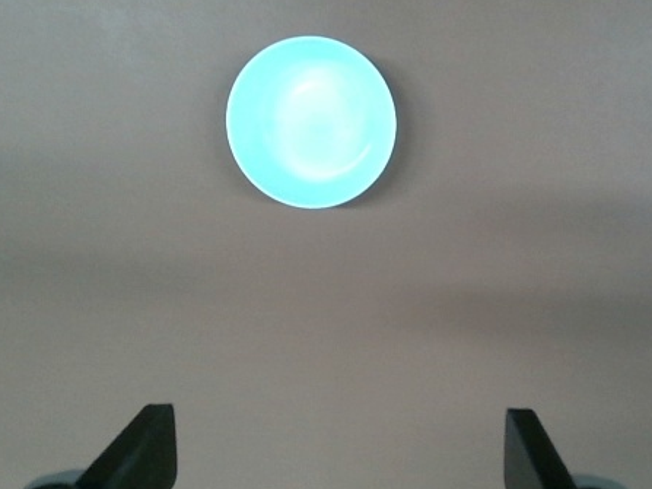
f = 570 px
Q: How far must the arm move sideways so the gripper is aligned with the blue bowl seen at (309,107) in inches?
A: left by 1.7
Q: How much reach is still needed along the approach axis to get level with the blue bowl in inches? Just the number.
A: 11.2
